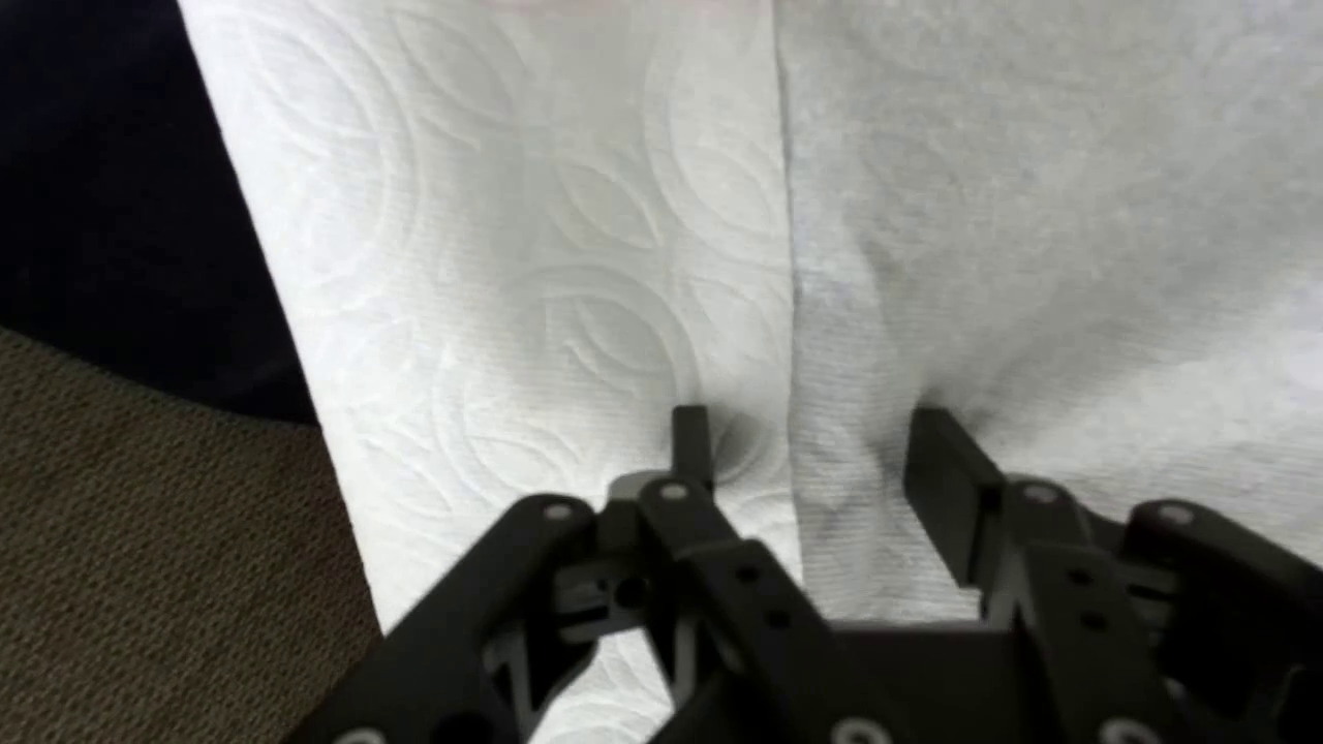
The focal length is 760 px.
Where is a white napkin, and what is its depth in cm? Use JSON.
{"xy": [508, 156], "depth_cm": 13.8}
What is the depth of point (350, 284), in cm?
14.9
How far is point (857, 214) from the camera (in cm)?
14.9
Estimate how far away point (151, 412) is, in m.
0.238
